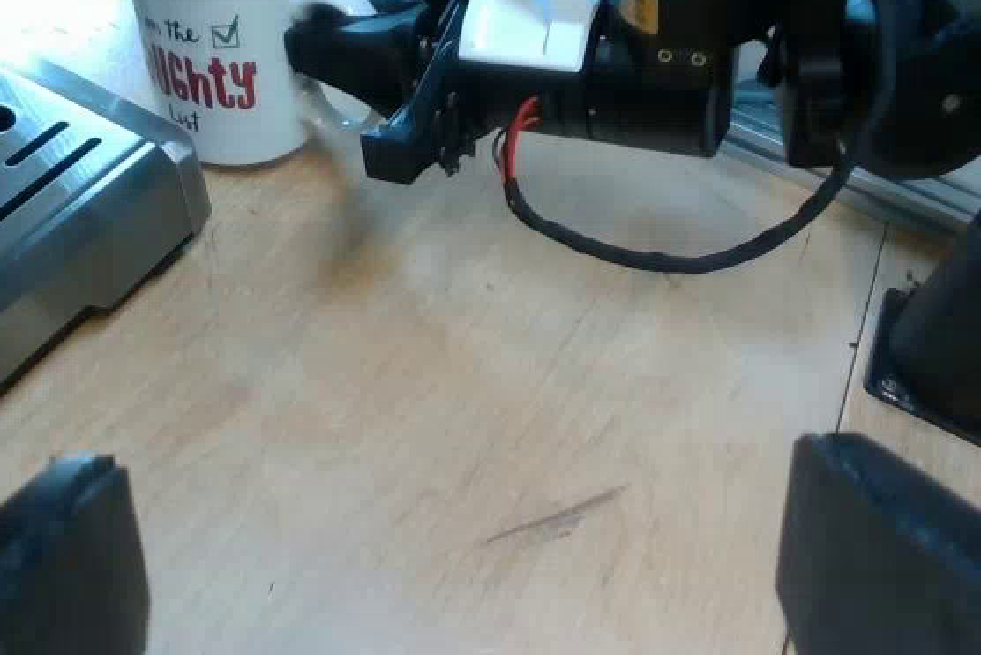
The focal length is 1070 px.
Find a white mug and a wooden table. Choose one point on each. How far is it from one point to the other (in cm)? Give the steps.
White mug: pixel (214, 30), depth ≈ 44.9 cm
Wooden table: pixel (470, 401), depth ≈ 45.0 cm
Offset across the image ≈ 18.9 cm
Depth offset = 45.0 - 44.9 = 0.1 cm
Straight-line distance = √(offset across the image² + depth offset²) = √(18.9² + 0.1²) = 18.9 cm
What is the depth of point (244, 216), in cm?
49.9
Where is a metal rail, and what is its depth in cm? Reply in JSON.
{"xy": [868, 193], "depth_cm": 59.1}
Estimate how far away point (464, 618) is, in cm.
38.2
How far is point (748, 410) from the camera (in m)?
0.477
